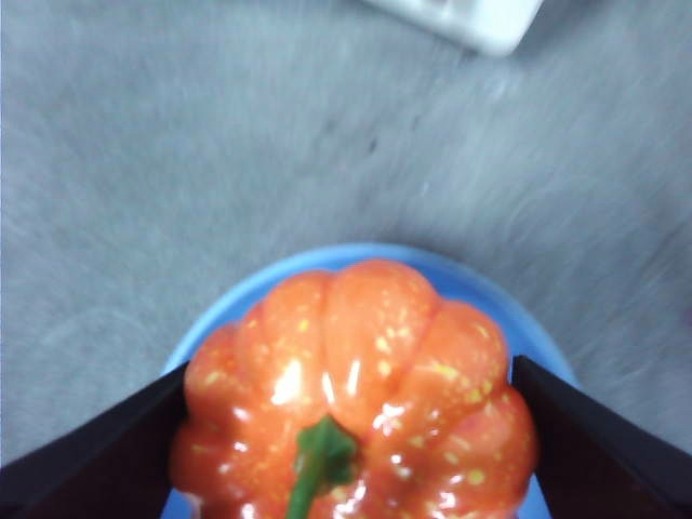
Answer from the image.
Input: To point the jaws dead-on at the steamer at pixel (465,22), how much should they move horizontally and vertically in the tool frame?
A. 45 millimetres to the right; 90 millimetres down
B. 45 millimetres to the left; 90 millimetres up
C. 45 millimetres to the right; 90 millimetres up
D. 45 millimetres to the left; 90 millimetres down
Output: C
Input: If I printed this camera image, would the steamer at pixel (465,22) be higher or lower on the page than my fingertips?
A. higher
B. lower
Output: A
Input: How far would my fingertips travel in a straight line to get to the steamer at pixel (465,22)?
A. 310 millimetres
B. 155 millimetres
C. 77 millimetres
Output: B
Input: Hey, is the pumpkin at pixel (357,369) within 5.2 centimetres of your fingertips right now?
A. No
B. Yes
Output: B
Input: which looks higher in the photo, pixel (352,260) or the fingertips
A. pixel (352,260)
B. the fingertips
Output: A
